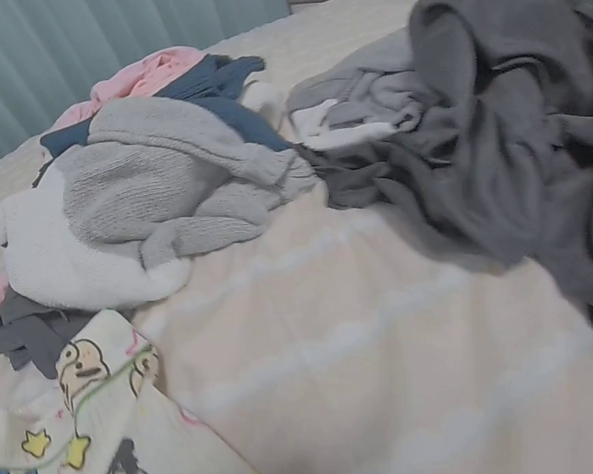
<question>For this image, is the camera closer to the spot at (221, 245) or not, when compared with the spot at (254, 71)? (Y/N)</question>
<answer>Y</answer>
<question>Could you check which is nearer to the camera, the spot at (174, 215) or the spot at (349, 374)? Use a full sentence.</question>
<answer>In the depth comparison of the spot at (174, 215) and the spot at (349, 374), the closer one is the spot at (349, 374).</answer>
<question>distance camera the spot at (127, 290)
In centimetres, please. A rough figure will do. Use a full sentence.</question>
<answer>The spot at (127, 290) has a depth from the camera of 22 cm.</answer>
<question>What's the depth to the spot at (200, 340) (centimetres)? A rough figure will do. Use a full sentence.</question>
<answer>The z-distance from the camera to the spot at (200, 340) is 21 cm.</answer>
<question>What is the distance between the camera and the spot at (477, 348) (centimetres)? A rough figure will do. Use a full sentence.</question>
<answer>From where the picture was taken, the spot at (477, 348) is about 19 cm away.</answer>
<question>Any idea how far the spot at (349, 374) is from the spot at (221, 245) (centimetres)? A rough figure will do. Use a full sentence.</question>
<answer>The 3D distance between the spot at (349, 374) and the spot at (221, 245) comes to 14 cm.</answer>
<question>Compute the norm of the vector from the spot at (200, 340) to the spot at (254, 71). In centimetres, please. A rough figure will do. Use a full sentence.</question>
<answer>The spot at (200, 340) and the spot at (254, 71) sit about 29 cm from each other.</answer>
